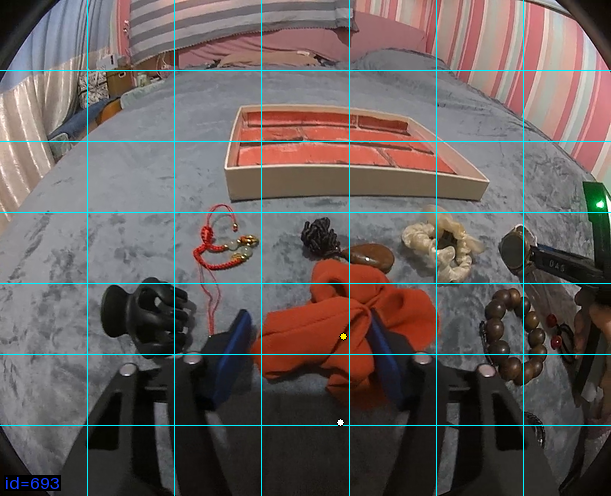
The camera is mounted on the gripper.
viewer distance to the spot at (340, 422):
10 centimetres
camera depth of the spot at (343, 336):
10 centimetres
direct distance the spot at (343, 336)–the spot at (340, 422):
6 centimetres
